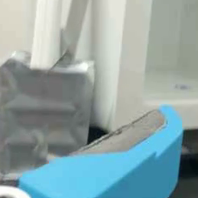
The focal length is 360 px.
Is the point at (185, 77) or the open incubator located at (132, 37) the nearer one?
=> The open incubator located at (132, 37) is the nearer one.
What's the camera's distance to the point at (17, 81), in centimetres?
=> It's about 35.9 cm away.
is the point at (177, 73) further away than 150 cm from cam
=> no
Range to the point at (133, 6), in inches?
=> 14.4 in or so.
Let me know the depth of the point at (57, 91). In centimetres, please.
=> It's 36.5 cm away.
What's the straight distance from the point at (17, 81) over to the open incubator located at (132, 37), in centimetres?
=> Best guess: 12.5 cm.
